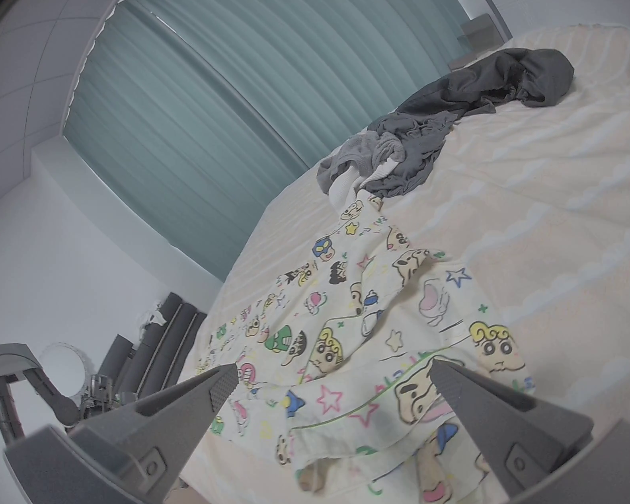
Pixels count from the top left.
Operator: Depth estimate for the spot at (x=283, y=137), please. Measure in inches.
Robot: approx. 54 in
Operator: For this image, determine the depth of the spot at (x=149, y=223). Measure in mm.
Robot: approx. 1905 mm
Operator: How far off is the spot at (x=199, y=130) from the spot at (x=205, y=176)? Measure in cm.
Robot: approx. 39 cm
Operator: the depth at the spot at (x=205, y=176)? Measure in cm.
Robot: approx. 160 cm
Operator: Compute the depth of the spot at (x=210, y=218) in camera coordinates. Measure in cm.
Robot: approx. 186 cm
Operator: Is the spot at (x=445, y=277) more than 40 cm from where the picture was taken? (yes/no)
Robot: no
